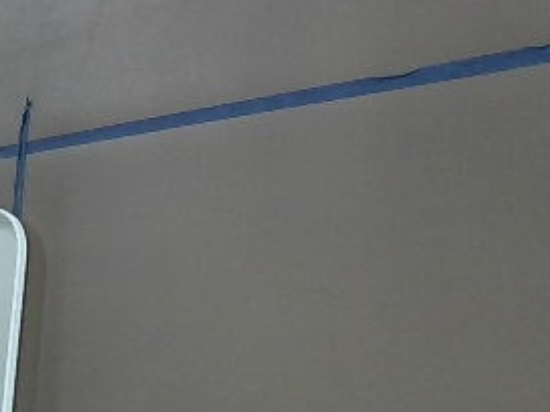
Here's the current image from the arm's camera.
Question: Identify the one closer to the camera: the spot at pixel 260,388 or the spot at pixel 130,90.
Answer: The spot at pixel 260,388.

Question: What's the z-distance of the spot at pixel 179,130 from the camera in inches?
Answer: 23.8 in.

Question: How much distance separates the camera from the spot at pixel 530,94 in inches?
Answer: 19.1 in.

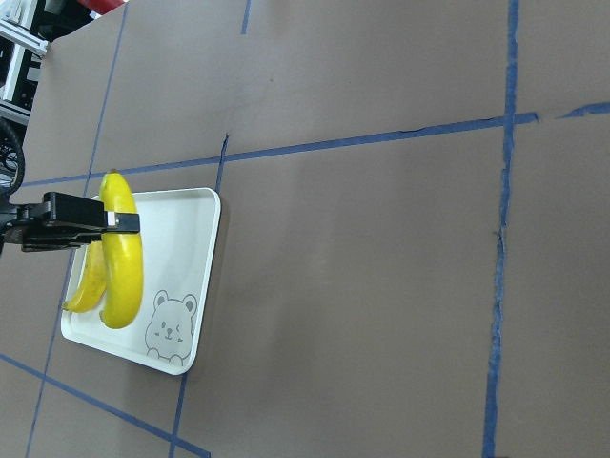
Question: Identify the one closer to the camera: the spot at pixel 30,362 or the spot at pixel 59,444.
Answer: The spot at pixel 59,444.

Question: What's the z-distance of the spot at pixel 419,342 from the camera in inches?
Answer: 16.7 in.

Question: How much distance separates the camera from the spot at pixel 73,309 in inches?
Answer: 30.3 in.

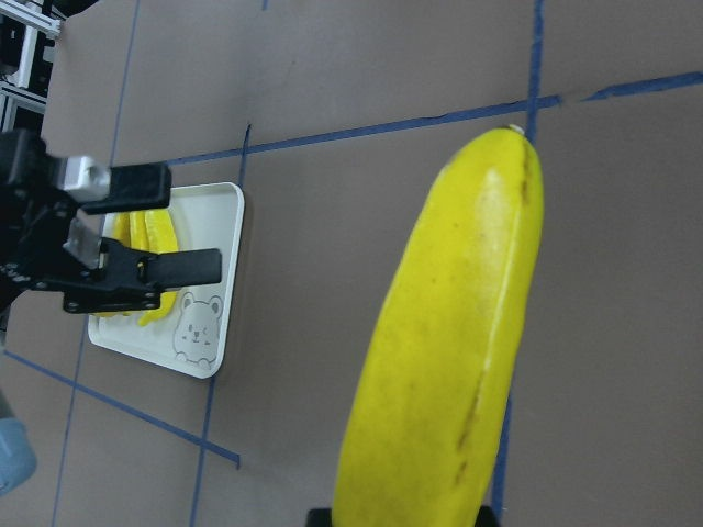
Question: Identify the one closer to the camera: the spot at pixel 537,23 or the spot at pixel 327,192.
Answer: The spot at pixel 537,23.

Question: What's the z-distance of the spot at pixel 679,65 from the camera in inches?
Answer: 15.1 in.

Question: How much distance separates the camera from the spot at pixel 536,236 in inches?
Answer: 6.2 in.

